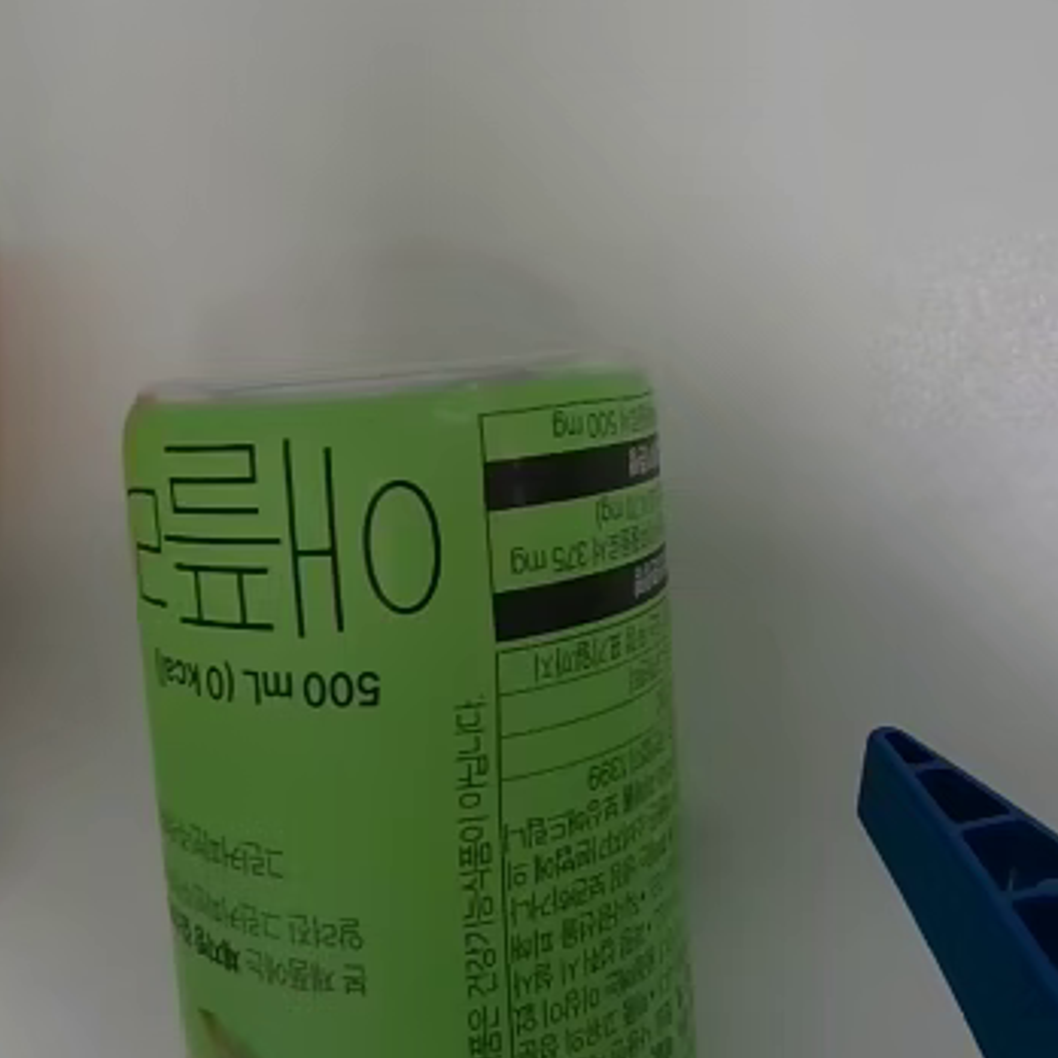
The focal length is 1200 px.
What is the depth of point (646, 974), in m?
0.13
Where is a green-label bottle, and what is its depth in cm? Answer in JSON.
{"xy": [430, 886], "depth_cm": 11.9}
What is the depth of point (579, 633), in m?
0.12
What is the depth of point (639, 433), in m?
0.13
